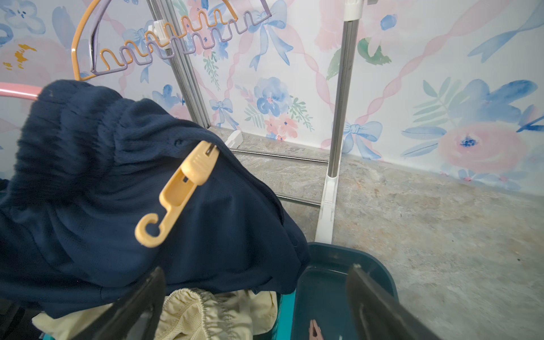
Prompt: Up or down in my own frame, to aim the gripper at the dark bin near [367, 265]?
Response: down

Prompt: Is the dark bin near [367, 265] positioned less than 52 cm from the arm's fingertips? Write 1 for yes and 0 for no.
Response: 1

